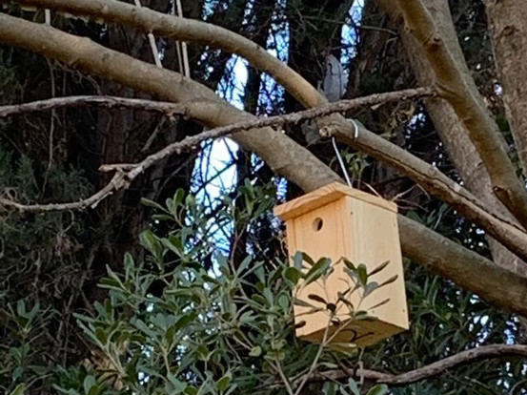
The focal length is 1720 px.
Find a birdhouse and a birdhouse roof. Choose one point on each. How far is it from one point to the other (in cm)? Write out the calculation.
Birdhouse: at (356, 244), depth ≈ 246.7 cm
Birdhouse roof: at (328, 198), depth ≈ 248.3 cm
Difference across the image ≈ 7.8 cm
Depth difference = 248.3 − 246.7 = 1.6 cm
Straight-line distance = √(difference across the image² + depth difference²) = √(7.8² + 1.6²) = 8.0 cm
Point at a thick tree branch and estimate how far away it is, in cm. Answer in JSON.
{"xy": [443, 190], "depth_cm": 238.5}
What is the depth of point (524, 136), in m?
2.664
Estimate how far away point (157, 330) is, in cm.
271.1
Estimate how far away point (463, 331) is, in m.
3.300
